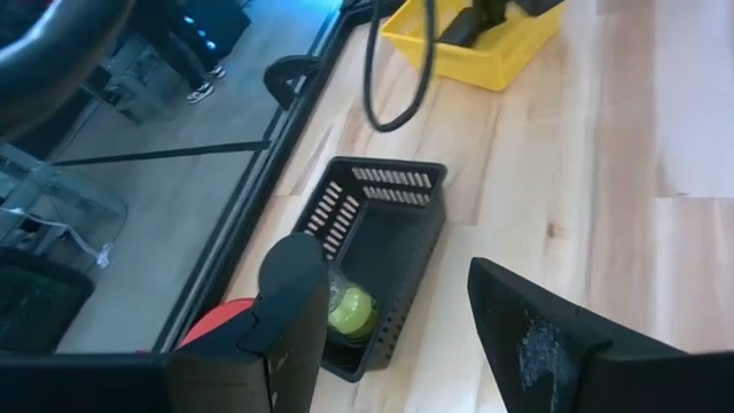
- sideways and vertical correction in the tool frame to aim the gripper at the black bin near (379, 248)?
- left 0.3 cm; down 8.3 cm
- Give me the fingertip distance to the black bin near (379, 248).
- 20.8 cm
